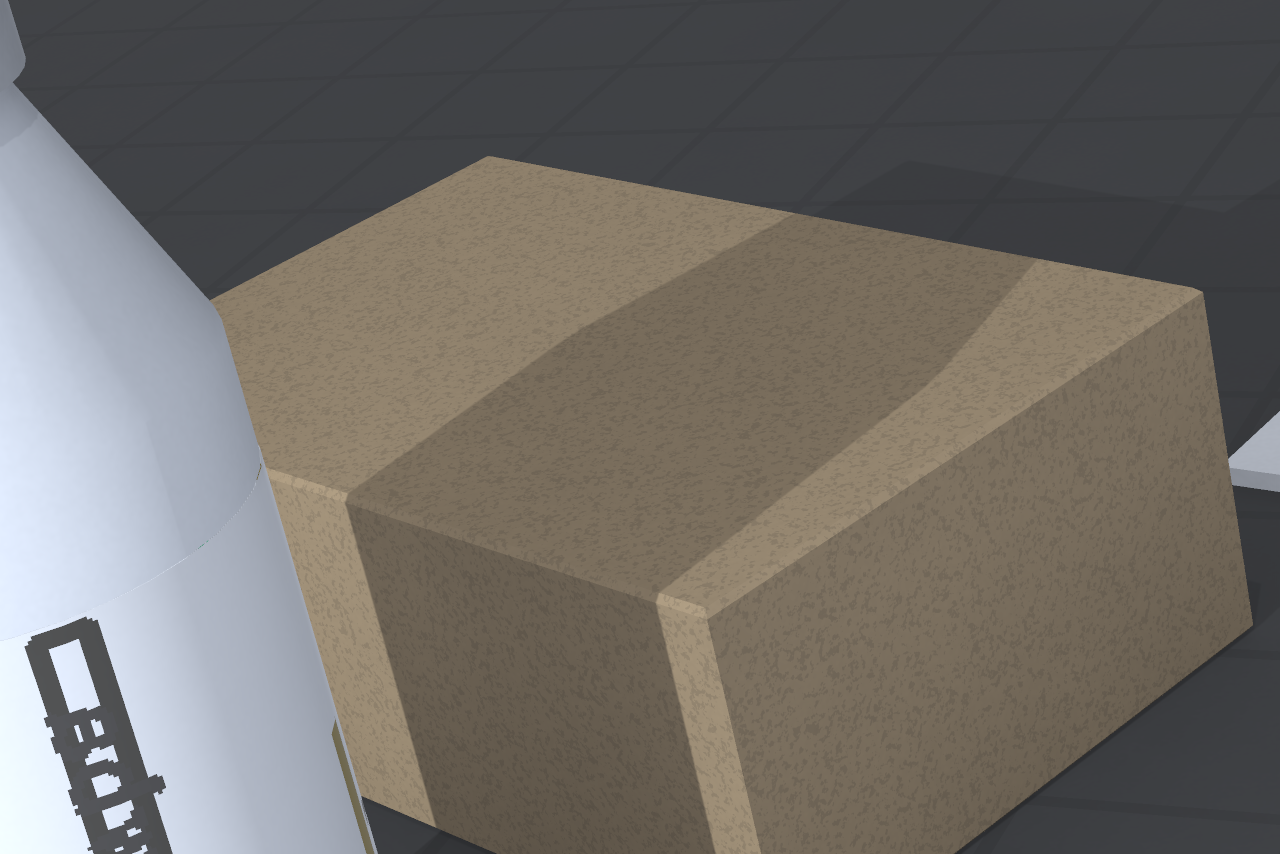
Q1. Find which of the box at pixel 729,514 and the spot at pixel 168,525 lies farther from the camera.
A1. box at pixel 729,514

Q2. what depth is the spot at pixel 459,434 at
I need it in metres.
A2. 0.392

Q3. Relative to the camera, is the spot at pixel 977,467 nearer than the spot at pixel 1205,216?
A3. yes

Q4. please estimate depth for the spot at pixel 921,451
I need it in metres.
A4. 0.361

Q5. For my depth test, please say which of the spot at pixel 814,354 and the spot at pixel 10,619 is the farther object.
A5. spot at pixel 814,354

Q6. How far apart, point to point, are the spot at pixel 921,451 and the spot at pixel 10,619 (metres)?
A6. 0.116

